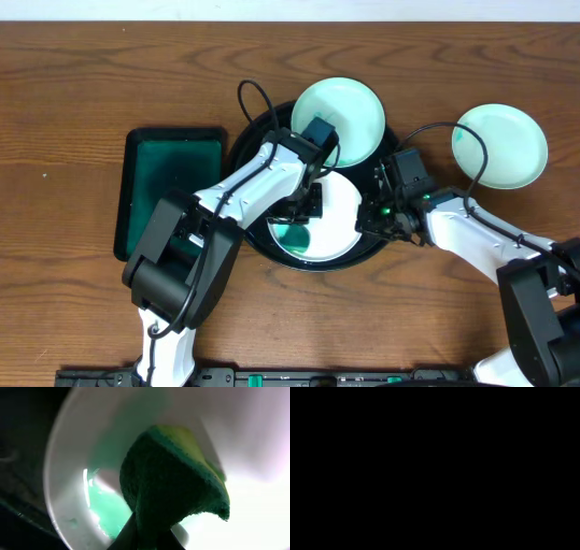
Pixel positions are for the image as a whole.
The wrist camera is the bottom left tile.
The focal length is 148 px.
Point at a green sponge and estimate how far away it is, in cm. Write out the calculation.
Pixel: (174, 486)
Edge pixels: (156, 425), (183, 518)
Apparent span = √((183 - 156)² + (518 - 425)²) = 97 px
Physical span ≈ 4.9 cm
Distance from the camera = focal length · physical span / apparent span = 148 · 4.9 / 97 = 7.5 cm
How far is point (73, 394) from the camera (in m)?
0.065
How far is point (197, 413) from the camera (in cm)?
7.5
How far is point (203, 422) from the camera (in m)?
0.078
